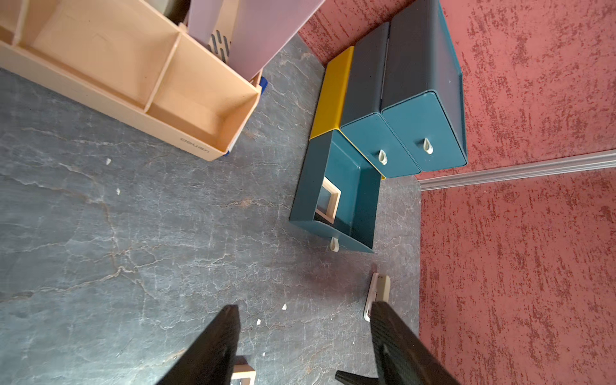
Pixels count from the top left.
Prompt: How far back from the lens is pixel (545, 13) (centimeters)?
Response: 36.0

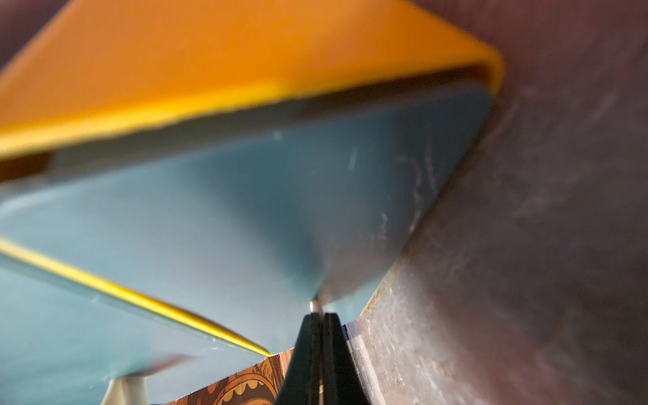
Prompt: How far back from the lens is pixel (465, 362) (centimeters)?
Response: 7.1

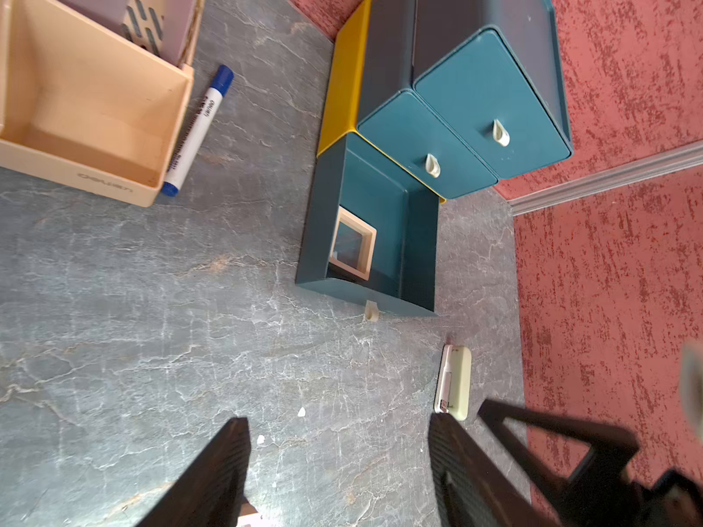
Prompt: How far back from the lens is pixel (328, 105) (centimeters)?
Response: 37.9

